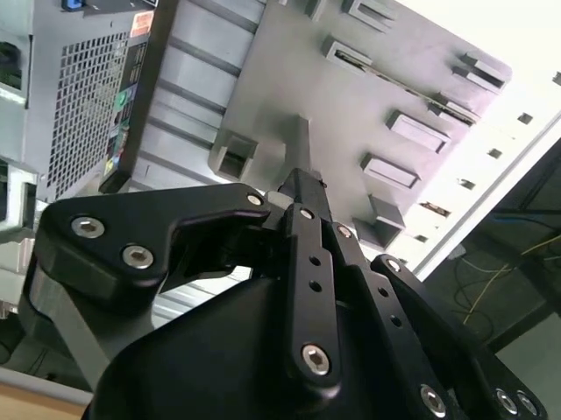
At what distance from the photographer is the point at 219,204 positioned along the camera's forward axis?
0.345 ft

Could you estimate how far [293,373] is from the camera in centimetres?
6.0

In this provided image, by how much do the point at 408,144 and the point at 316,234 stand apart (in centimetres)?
26.0

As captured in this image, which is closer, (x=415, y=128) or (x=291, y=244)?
(x=291, y=244)

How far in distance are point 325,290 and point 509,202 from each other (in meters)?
1.43

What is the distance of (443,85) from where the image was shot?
1.000 ft

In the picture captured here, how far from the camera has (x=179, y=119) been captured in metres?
0.34

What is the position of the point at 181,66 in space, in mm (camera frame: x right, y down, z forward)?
(-88, -128, 312)

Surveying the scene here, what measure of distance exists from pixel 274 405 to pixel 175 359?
1.9 cm

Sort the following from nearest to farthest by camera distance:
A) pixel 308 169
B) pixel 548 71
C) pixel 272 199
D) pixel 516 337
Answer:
pixel 272 199 < pixel 308 169 < pixel 548 71 < pixel 516 337

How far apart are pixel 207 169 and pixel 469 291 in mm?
1581

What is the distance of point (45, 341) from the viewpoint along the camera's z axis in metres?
0.08

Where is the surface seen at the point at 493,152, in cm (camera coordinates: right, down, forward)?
(21.8, -5.6, 35.0)

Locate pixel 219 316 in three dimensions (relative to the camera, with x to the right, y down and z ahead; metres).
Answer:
(-0.013, 0.023, 0.074)

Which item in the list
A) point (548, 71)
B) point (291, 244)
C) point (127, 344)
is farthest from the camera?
point (548, 71)

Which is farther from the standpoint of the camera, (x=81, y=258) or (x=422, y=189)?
(x=422, y=189)

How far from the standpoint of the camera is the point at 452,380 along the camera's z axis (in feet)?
0.30

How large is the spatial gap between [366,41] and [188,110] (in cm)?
17.3

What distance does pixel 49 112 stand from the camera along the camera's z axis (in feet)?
0.61

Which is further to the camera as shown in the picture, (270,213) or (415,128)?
(415,128)

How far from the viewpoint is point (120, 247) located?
0.240 feet

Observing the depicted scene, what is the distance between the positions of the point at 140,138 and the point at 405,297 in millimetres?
297

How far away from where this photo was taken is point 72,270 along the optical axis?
0.228 ft
